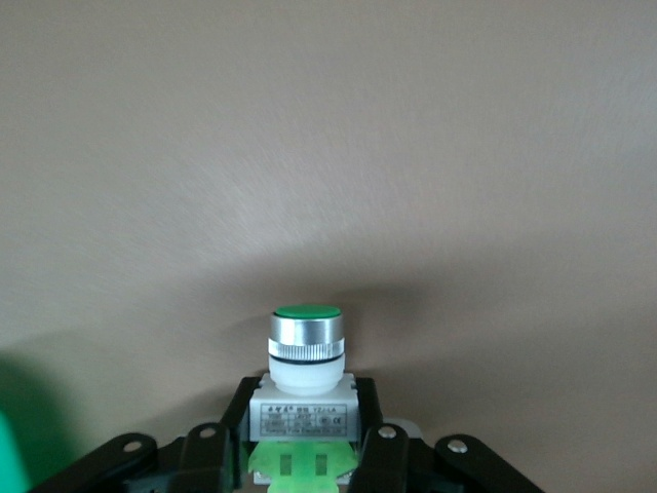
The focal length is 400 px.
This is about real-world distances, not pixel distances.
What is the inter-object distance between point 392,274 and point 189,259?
0.081m

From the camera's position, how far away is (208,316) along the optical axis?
0.519 feet

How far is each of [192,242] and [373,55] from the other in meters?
0.102

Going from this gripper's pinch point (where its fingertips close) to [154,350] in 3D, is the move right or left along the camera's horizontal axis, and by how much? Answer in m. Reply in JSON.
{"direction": "left", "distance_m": 0.061}

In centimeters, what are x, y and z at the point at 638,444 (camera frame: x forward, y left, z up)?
(16.6, -12.8, -8.1)

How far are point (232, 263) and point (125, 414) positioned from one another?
0.246 feet

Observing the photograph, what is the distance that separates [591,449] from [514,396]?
41 mm

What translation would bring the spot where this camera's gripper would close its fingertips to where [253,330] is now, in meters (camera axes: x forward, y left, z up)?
(-0.005, 0.021, 0.031)

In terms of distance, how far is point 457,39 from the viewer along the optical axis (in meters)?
0.155

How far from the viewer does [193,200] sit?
0.156 metres

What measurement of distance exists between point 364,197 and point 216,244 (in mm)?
62

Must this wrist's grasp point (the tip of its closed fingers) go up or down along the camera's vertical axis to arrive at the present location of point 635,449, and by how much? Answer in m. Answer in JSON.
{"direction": "down", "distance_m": 0.021}

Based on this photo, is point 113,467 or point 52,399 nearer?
point 113,467

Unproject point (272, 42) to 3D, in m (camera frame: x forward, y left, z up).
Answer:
(0.153, 0.023, 0.081)

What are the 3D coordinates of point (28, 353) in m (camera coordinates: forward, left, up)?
(0.157, 0.121, -0.041)

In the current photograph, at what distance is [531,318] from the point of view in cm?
16.1

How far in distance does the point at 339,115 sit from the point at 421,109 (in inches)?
1.28

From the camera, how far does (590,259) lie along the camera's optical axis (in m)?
0.161

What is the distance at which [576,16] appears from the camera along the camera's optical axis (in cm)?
15.6

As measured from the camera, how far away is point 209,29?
15.3cm

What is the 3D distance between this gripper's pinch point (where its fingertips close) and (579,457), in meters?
0.117

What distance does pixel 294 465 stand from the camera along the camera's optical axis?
0.421 ft

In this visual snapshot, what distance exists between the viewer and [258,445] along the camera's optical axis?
0.132 m

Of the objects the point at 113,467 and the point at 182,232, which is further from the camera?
the point at 182,232
